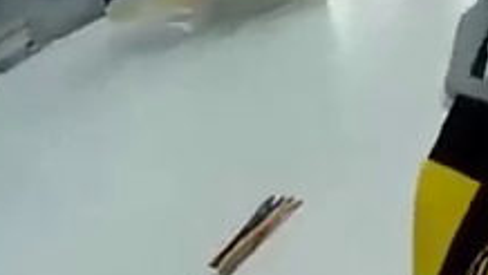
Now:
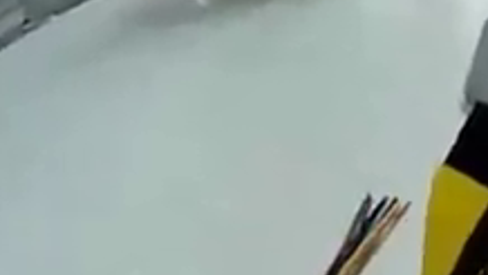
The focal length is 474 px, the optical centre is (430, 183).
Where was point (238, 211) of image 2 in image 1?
[177, 208]
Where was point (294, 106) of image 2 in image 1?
[237, 123]
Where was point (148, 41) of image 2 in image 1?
[133, 66]
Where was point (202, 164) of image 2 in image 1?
[157, 172]
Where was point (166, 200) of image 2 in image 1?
[126, 201]
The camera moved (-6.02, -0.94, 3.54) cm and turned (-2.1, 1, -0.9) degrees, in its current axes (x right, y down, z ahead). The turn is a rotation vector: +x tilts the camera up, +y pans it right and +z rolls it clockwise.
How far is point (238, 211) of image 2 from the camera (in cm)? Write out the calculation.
Match in image 1: (177, 208)
Lens distortion: too large to triangulate
Depth ≈ 20.3 cm
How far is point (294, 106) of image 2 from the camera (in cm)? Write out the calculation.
Match in image 1: (237, 123)
Lens distortion: too large to triangulate
Depth ≈ 28.2 cm
